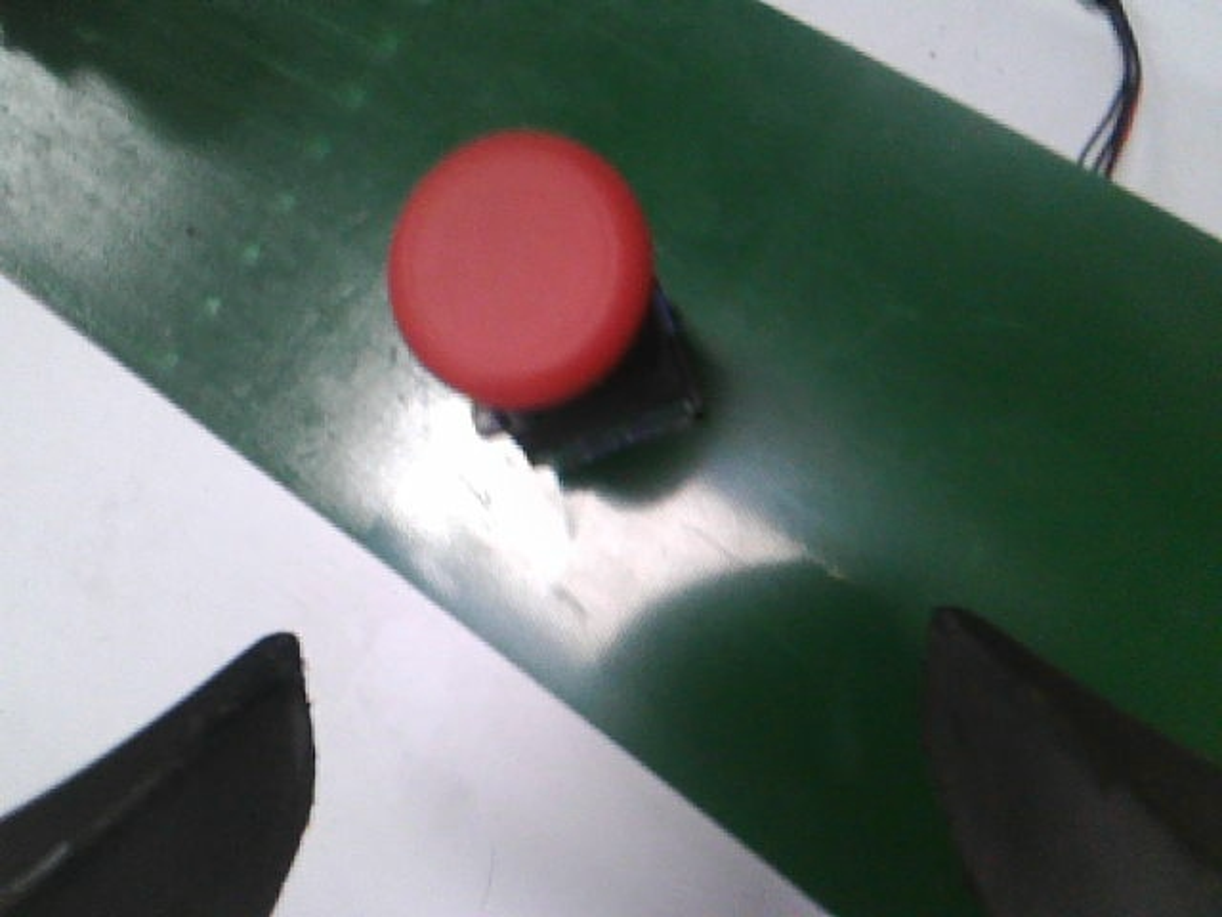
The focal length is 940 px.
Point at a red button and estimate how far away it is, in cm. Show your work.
Position in the image: (520, 268)
Endpoints: (451, 385), (591, 151)
Apparent span = sqrt((591 - 451)^2 + (385 - 151)^2) = 273 px
Physical span: about 3.5 cm
Distance = focal length * physical span / apparent span = 940 * 3.5 / 273 = 12.1 cm
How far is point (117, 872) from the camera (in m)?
0.075
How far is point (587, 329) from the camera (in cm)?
11.5
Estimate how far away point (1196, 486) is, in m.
0.177
